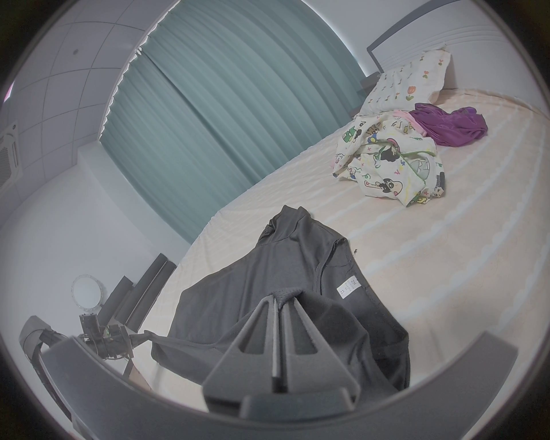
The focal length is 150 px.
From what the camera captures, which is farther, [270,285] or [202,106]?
[202,106]

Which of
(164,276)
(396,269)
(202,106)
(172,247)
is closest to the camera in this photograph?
(396,269)

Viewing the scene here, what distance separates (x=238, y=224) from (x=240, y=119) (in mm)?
1189

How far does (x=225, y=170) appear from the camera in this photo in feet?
5.360

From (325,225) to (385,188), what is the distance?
145 millimetres

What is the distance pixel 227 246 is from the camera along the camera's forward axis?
0.596m

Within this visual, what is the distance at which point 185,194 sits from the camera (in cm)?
185.7

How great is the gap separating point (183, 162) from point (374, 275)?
2.062 metres

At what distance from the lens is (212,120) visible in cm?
130.5

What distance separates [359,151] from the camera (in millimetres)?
325

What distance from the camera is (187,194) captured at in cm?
186.5

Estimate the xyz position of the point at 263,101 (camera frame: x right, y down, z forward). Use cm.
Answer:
(-10.8, -112.7, 119.1)

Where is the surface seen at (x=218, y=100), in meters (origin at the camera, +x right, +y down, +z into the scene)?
(-0.561, -1.191, 1.190)

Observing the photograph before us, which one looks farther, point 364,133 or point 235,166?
point 235,166

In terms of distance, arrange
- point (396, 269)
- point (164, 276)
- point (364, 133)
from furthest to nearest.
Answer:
point (164, 276) > point (364, 133) > point (396, 269)

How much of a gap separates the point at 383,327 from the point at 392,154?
0.965ft

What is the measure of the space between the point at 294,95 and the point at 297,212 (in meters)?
1.376

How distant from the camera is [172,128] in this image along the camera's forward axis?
1.351 metres

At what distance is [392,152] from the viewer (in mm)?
231

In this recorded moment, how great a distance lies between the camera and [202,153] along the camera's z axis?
1.524 meters

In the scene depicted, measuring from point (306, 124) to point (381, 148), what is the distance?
4.192 ft

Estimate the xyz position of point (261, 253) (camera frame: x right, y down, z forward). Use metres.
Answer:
(-0.035, 0.088, 0.381)
